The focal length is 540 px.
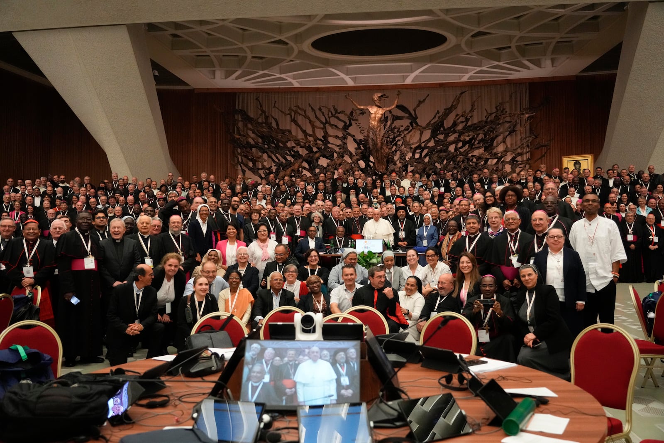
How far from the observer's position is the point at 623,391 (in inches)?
122

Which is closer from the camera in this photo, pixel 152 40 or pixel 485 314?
pixel 485 314

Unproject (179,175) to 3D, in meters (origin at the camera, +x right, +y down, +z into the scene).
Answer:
(-5.46, -1.64, 19.30)

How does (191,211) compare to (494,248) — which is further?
(191,211)

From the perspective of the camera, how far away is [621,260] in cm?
518

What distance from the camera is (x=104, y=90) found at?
1477 centimetres

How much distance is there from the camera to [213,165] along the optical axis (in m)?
23.7

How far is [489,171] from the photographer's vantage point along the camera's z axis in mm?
18094

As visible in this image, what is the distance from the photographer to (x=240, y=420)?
201cm

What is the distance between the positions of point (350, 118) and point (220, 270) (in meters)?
13.1

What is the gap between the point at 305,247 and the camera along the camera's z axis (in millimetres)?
8766

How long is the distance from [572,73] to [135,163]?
16.7 meters

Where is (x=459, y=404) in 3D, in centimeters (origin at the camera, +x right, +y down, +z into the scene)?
(58, 83, 246)

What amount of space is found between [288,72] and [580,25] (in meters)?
9.78

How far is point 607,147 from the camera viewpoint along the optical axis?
15.8 metres

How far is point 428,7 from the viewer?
13.1m

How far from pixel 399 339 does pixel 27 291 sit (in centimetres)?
455

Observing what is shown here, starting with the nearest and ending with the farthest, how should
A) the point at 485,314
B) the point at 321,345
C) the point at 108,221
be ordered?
the point at 321,345 < the point at 485,314 < the point at 108,221

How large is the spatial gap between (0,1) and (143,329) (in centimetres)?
1213

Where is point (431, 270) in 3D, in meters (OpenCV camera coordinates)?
(1.27, 0.62, 6.86)

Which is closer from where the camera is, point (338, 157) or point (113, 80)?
point (113, 80)

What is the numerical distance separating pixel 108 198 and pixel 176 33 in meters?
6.18

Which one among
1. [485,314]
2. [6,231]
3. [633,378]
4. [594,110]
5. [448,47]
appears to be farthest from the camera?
[594,110]
